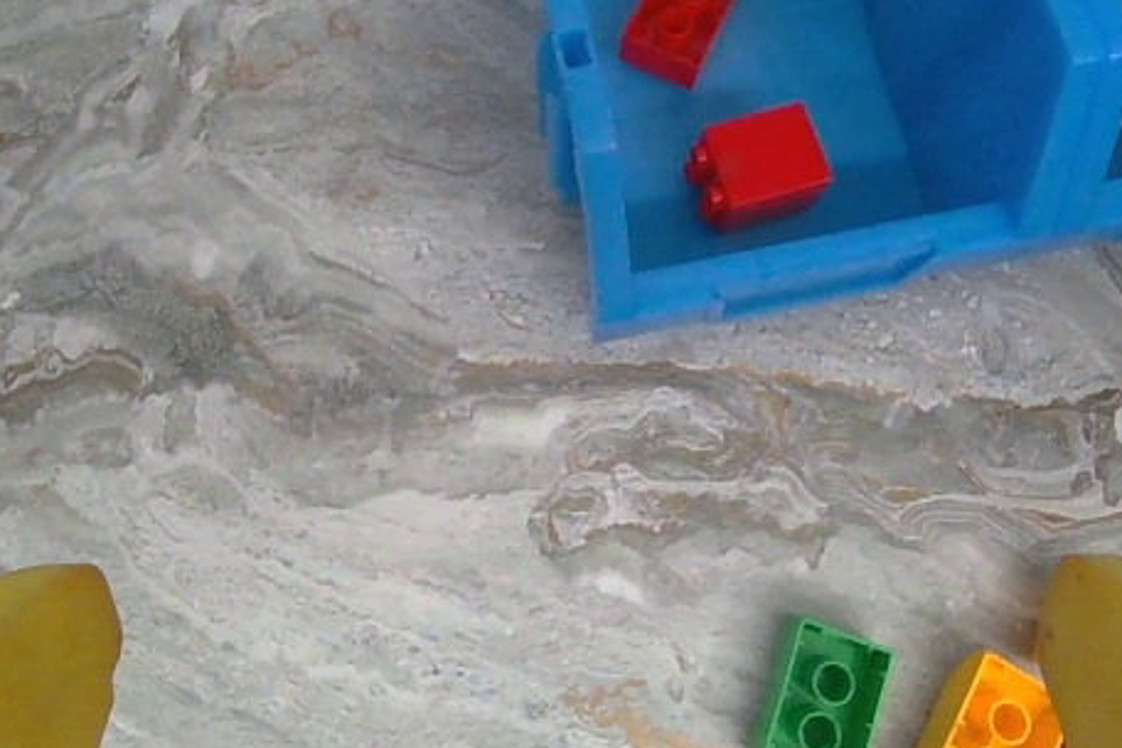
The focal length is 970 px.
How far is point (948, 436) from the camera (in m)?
0.35
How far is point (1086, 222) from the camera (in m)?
0.31
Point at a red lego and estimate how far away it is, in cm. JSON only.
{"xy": [682, 11], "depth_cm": 37.2}
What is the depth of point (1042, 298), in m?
0.36
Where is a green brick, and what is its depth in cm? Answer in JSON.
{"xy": [830, 675], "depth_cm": 30.9}
